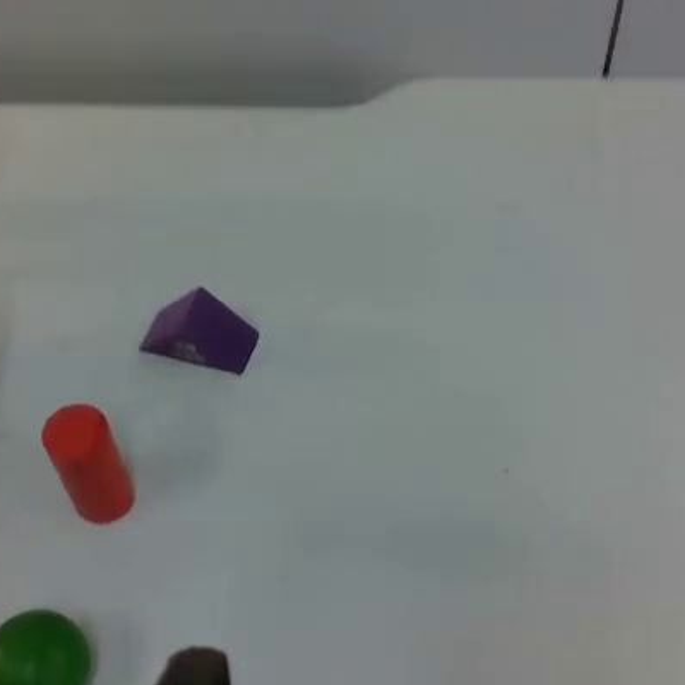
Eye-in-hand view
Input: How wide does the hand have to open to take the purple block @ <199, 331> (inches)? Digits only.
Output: 1.5
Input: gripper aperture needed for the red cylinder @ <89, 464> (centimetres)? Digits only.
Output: 2.7
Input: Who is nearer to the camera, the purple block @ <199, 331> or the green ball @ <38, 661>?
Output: green ball
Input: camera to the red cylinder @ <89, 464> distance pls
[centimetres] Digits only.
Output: 45.2
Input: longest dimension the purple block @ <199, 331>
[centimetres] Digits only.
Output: 5.6
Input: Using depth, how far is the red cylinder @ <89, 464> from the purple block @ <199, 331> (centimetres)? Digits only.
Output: 10.6
